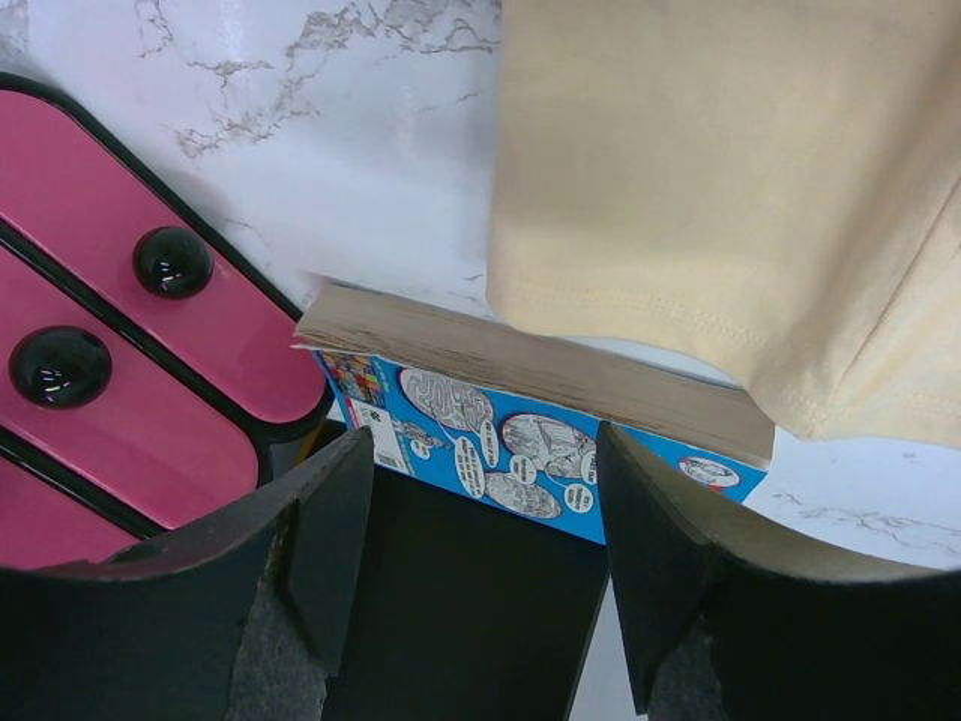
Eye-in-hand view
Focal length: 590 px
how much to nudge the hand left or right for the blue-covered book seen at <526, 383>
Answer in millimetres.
right by 16 mm

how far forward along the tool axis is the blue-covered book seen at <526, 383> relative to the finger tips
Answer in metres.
0.060 m

